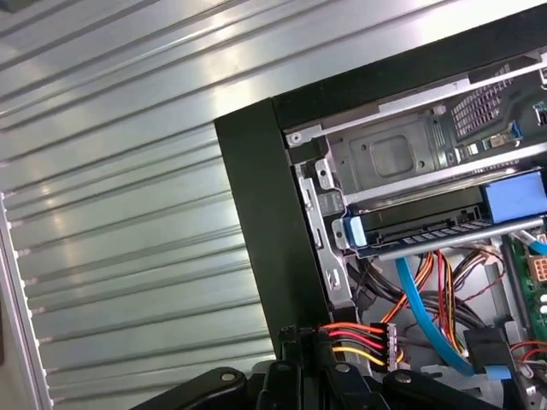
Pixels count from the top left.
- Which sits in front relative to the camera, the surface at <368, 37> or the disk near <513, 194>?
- Looks like the disk near <513, 194>.
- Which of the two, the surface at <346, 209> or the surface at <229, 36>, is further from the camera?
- I think the surface at <229, 36>.
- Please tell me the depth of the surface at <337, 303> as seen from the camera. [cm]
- 18.5 centimetres from the camera.
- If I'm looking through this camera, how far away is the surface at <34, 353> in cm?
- Depth: 43.3 centimetres.
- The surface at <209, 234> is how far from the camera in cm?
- It's 38.0 centimetres away.
